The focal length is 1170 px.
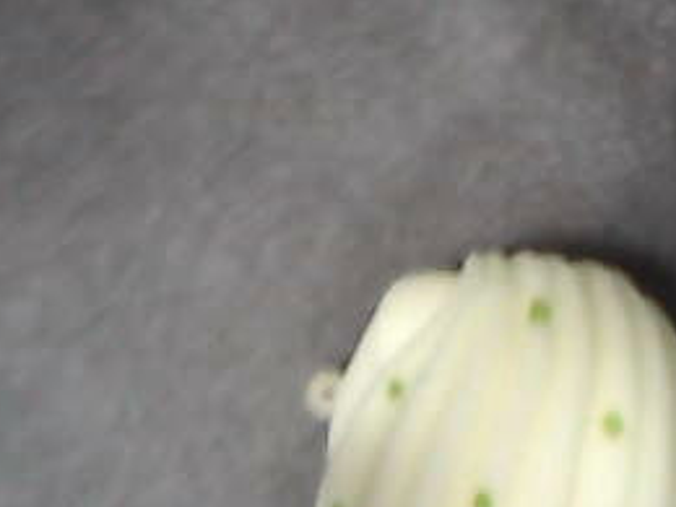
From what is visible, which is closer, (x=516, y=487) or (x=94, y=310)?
(x=516, y=487)

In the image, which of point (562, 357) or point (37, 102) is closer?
point (562, 357)

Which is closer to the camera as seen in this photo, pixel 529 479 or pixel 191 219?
pixel 529 479

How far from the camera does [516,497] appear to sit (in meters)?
0.145

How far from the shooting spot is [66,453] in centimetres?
17.8

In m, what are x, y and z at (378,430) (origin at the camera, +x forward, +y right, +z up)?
(0.153, 0.005, -0.023)

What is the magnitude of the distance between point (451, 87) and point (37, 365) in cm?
7.4

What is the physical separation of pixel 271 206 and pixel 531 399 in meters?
0.052

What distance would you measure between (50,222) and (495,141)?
6.7 cm

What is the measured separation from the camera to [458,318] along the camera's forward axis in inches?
6.10

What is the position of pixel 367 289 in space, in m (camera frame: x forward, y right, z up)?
(0.175, 0.004, -0.005)

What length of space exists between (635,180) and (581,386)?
38 millimetres

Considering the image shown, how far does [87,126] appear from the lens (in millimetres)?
180

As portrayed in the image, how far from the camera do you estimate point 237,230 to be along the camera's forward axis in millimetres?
177

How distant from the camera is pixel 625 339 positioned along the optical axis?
0.495 feet

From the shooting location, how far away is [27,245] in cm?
18.0

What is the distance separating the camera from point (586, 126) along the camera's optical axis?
0.172m

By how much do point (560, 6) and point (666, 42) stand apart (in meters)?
0.017

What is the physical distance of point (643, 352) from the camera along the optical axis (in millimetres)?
151

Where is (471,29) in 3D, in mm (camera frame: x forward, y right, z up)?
(175, 20, 33)

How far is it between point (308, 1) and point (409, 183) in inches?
1.21
